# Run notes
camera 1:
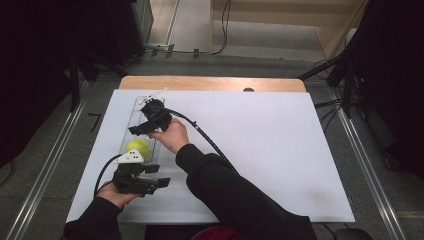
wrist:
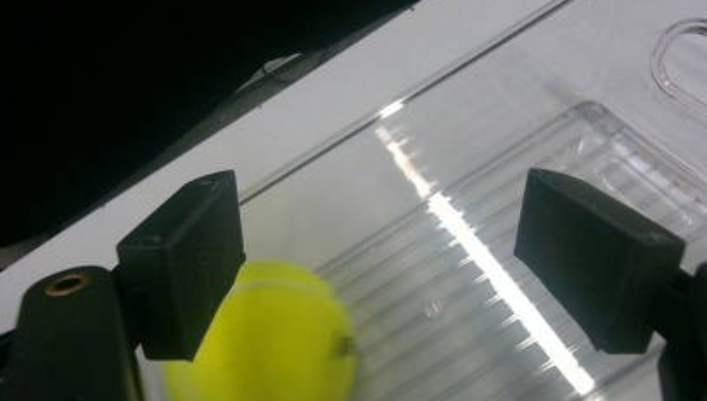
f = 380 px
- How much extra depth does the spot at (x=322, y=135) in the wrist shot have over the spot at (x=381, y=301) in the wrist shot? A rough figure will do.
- approx. 63mm
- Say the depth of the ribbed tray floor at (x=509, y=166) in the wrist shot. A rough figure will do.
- approx. 186mm
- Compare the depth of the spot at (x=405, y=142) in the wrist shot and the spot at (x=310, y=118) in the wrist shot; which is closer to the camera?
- the spot at (x=405, y=142) in the wrist shot
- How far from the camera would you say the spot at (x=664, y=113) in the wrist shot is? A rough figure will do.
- approx. 172mm
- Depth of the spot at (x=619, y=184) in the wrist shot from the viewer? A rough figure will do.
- approx. 169mm
